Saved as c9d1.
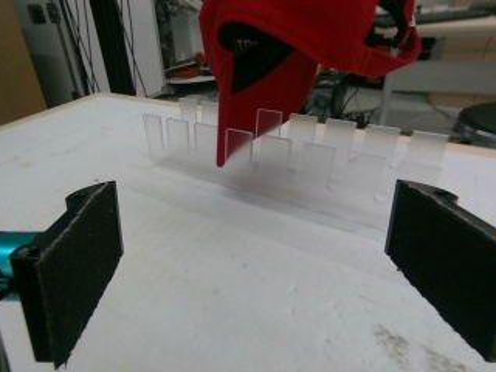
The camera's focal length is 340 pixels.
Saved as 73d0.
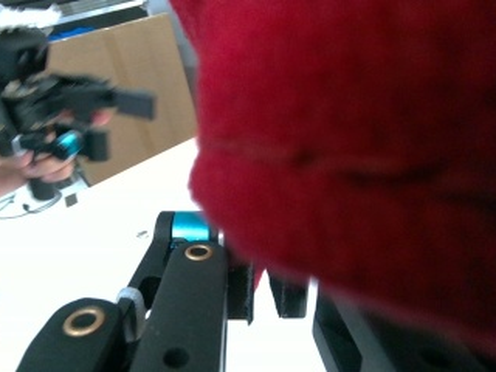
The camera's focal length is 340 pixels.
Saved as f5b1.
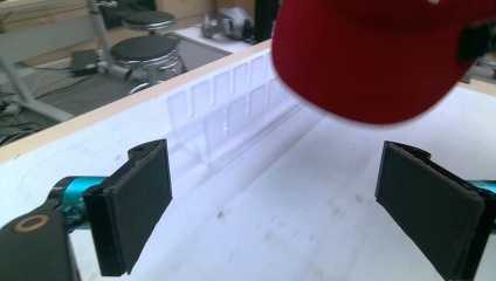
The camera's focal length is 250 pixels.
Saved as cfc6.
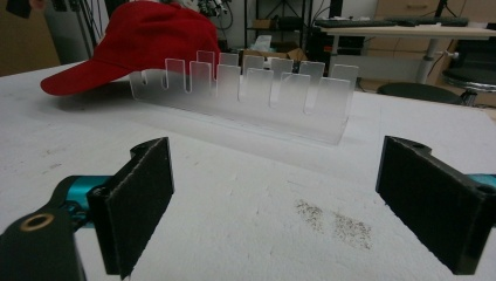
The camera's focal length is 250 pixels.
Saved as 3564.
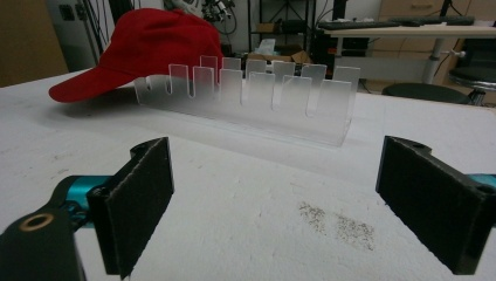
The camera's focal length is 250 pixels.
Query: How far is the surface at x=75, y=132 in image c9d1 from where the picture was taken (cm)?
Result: 51.7
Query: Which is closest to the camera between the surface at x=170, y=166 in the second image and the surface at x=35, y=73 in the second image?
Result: surface at x=35, y=73 in the second image
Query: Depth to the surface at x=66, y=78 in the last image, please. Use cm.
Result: 55.8
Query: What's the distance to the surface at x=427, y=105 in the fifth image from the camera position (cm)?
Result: 35.1
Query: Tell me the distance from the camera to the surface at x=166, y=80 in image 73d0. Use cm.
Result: 181.5
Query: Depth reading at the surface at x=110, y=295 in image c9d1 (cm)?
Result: 23.5
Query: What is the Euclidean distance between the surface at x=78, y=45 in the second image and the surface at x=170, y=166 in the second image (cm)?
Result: 132.3
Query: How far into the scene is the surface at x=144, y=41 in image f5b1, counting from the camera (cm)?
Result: 127.0
